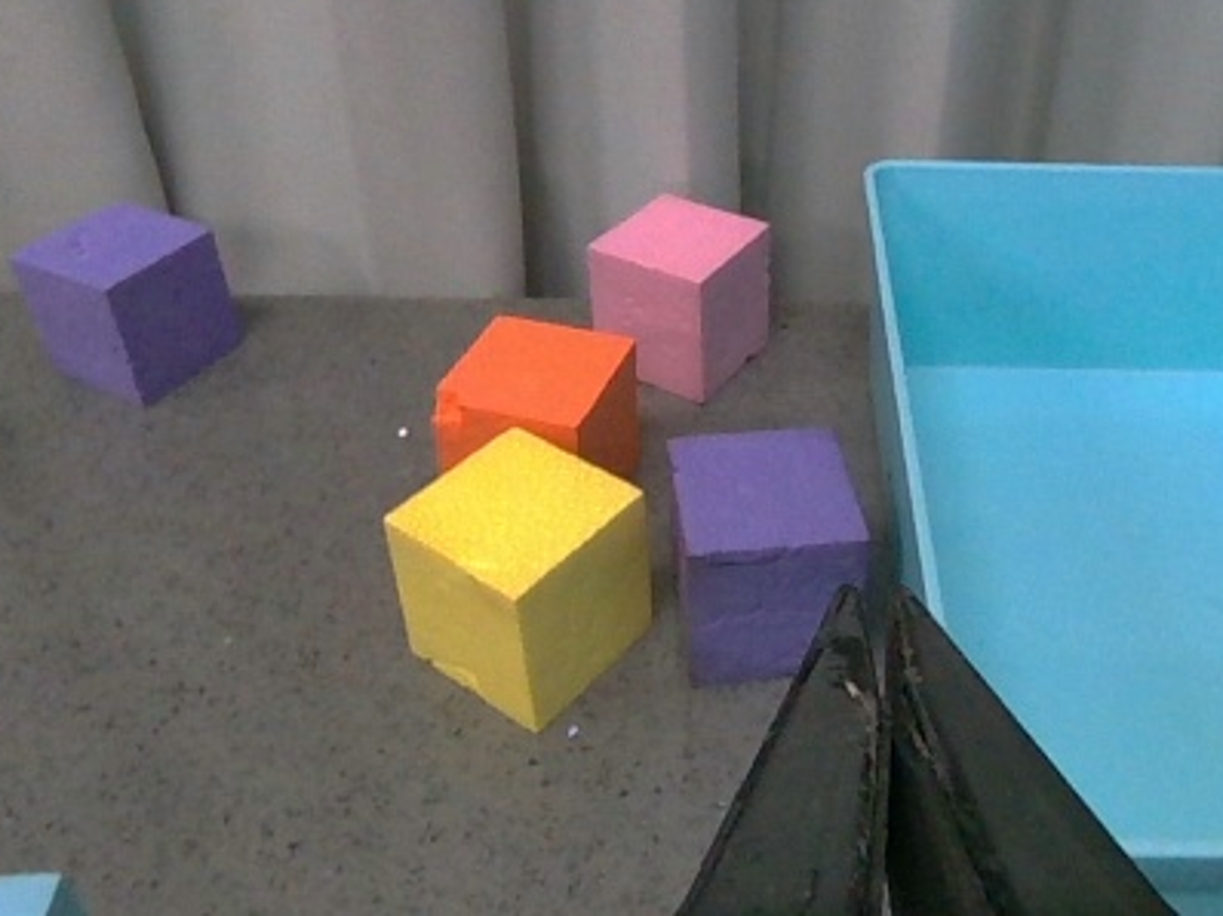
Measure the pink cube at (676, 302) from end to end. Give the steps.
Physical size ≈ 9.2 cm
Opposite edges: (674, 391), (680, 197)
Size in pixels = √((680 - 674)² + (391 - 197)²) = 194 px
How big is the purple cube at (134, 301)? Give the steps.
Physical size ≈ 8.6 cm
Opposite edges: (43, 343), (220, 263)
Size in pixels = √((220 - 43)² + (343 - 263)²) = 194 px
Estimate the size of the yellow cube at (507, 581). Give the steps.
Physical size ≈ 8.8 cm
Opposite edges: (430, 658), (613, 476)
Size in pixels = √((613 - 430)² + (658 - 476)²) = 258 px
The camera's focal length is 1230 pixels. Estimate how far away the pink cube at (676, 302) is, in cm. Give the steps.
Depth = focal length × physical size / size in pixels = 1230 × 9.2 / 194 = 58.3 cm
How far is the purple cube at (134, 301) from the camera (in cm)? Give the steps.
Depth = focal length × physical size / size in pixels = 1230 × 8.6 / 194 = 54.5 cm
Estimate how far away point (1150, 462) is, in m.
0.510
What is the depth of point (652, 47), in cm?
56.0
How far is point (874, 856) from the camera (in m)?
0.072
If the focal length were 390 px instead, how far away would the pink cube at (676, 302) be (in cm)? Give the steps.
Depth = focal length × physical size / size in pixels = 390 × 9.2 / 194 = 18.5 cm
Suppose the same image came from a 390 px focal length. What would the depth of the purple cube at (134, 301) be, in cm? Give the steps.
Depth = focal length × physical size / size in pixels = 390 × 8.6 / 194 = 17.3 cm
